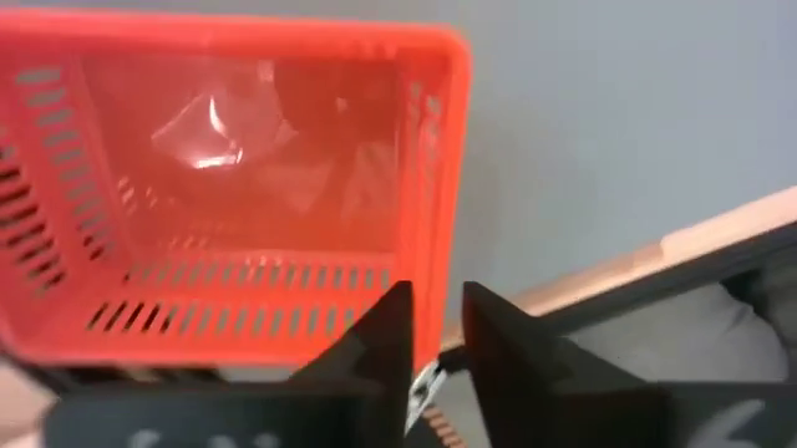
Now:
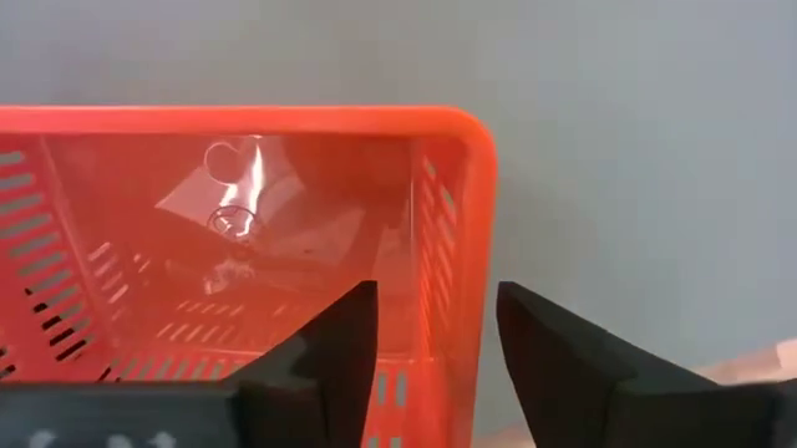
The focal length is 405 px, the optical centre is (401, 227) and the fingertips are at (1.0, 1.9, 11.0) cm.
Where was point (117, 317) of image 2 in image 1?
[134, 227]
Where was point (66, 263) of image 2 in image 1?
[93, 178]
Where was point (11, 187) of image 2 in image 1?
[50, 100]
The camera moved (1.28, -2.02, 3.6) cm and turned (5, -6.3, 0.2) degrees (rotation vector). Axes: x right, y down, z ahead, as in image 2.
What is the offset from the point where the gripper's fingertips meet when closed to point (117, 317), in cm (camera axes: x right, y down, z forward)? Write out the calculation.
Same point in image 1: (134, 227)
Lens distortion: small
Corrected for the turn = (134, 227) rotated by (-5, 6.3, -0.2) degrees = (193, 262)
Disparity in x = 193 - 117 = 76 px
Pixels from centre = 193 - 401 = -208 px
Depth = (focal length × move right - pixels from centre × move ahead) / disparity = (405 × 1.28 - (-208) × 3.6) / 76 = (518.4 - (-748.8)) / 76 = 1267.2 / 76 = 16.7 cm
Right of the camera ≈ -11.9 cm
Down from the camera ≈ 3.8 cm
Offset = (right, down, depth) - fingertips = (-11.9, 3.8, 16.7) - (1.0, 1.9, 11.0) = (-12.9, 1.9, 5.7) cm
Is that point where the fingertips would close? no
